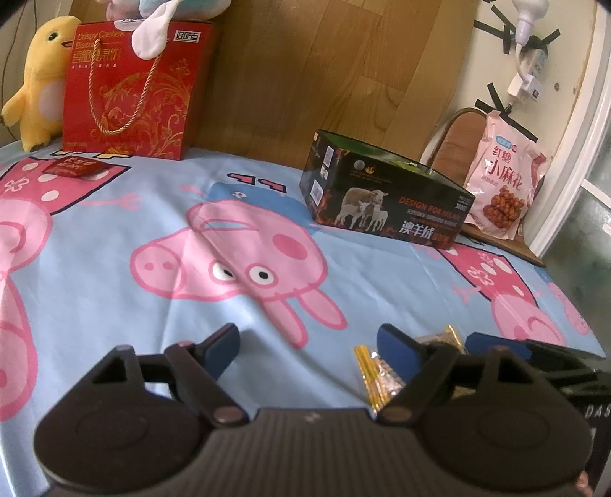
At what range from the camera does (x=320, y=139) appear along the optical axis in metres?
0.322

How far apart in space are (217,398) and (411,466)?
49 mm

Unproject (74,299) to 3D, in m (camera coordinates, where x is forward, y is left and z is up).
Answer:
(0.130, 0.148, -0.023)

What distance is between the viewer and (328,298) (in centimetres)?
21.0

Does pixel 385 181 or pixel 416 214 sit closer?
pixel 385 181

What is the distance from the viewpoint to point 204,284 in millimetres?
180

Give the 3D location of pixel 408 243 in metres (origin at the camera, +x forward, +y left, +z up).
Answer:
(0.336, -0.118, 0.024)

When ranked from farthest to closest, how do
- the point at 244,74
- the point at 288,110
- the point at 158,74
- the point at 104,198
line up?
the point at 288,110
the point at 244,74
the point at 158,74
the point at 104,198

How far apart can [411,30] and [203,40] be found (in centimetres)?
33.4

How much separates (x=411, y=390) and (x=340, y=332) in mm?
119

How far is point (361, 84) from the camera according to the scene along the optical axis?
40.6 centimetres

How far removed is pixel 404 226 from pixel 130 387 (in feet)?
1.043

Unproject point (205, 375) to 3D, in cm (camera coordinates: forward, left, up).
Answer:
(7.4, 3.1, -3.3)

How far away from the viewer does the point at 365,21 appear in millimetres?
331

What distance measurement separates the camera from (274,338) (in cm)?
16.1

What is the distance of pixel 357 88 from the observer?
1.349 ft

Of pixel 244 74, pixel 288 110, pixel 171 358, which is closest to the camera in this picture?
pixel 171 358

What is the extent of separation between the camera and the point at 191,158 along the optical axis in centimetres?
35.9

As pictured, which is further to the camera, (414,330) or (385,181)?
(385,181)

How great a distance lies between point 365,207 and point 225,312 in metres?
0.194

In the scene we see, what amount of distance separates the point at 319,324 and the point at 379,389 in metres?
0.064

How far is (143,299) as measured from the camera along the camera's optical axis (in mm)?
153

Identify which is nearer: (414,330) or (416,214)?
(414,330)
